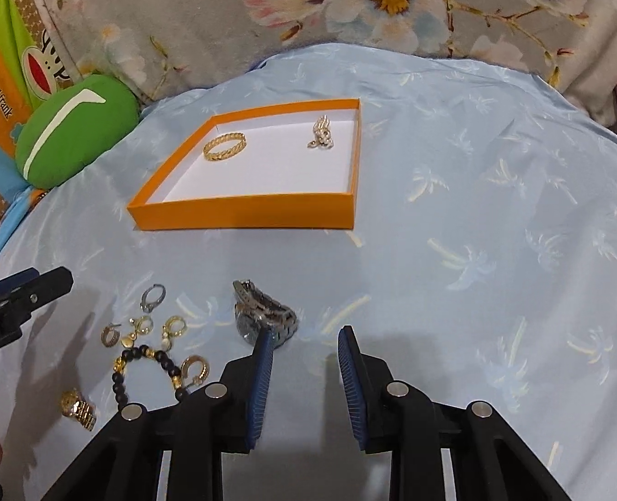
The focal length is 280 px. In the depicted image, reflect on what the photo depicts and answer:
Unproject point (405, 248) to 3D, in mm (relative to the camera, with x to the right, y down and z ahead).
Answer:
(65, -2, 183)

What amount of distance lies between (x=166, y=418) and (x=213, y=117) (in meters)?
0.387

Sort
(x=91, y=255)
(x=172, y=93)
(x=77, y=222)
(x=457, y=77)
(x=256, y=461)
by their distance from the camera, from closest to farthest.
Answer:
(x=256, y=461), (x=91, y=255), (x=77, y=222), (x=457, y=77), (x=172, y=93)

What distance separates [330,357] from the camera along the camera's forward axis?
0.140 meters

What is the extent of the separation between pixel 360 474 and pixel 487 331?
102 millimetres

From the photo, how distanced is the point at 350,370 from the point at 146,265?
0.196m

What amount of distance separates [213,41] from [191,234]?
1.550 ft

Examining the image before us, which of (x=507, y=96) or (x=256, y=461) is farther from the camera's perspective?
(x=507, y=96)

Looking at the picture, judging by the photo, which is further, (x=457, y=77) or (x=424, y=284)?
(x=457, y=77)

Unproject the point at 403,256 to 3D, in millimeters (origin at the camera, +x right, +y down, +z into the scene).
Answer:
(62, 3, 178)

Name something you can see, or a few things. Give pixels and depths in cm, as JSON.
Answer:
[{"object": "silver watch", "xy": [264, 310], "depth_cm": 15.0}, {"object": "tray", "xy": [248, 209], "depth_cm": 20.3}]

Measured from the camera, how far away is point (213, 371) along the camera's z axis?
14.2cm

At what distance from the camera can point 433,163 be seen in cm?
24.7

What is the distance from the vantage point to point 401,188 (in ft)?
0.743

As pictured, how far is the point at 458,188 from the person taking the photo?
21.8cm

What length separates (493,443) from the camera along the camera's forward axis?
4.9cm

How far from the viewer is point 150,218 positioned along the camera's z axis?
0.228 meters

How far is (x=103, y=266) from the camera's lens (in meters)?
0.222
